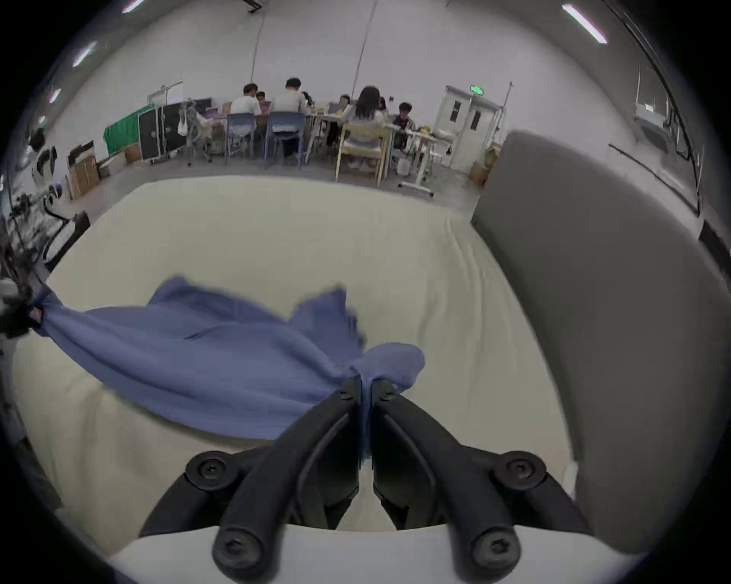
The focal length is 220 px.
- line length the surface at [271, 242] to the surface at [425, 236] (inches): 18.8
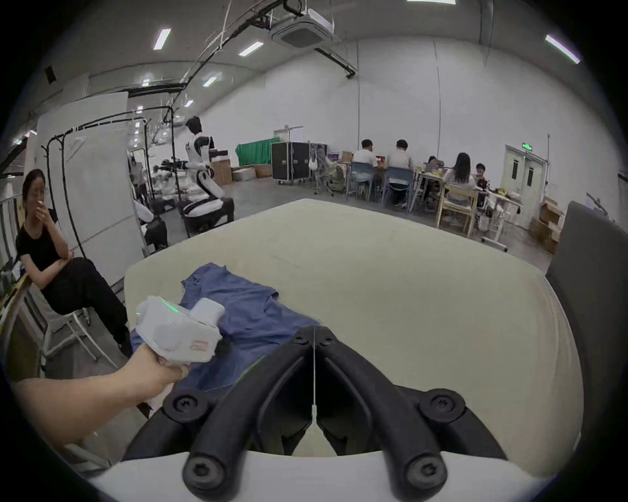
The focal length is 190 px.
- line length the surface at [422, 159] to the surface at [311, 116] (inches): 166.3
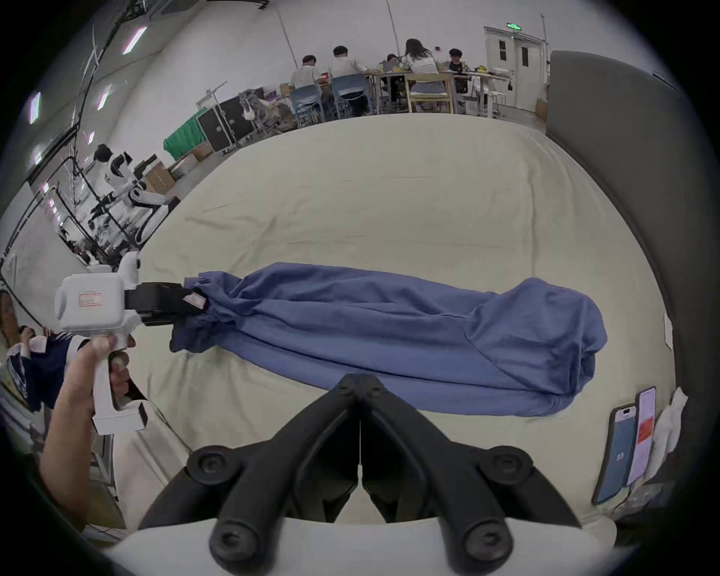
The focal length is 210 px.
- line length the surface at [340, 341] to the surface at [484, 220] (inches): 12.7
